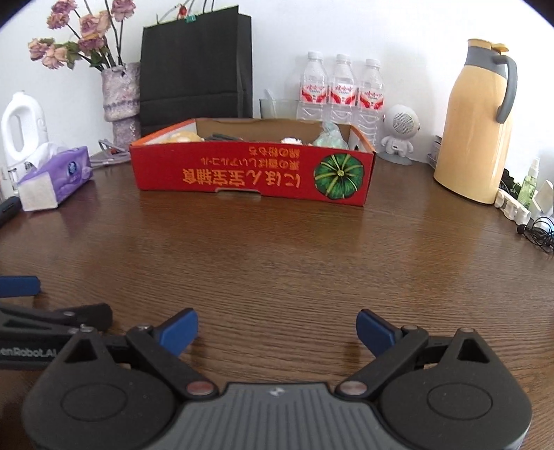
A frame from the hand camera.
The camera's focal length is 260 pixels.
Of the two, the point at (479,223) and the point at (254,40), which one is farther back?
The point at (254,40).
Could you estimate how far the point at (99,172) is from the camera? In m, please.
0.459 m.
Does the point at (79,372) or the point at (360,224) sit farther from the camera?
The point at (360,224).
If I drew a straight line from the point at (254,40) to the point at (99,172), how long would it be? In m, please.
0.461 m.
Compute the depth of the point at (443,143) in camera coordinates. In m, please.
0.412 m.
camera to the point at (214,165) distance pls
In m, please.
0.317 m.
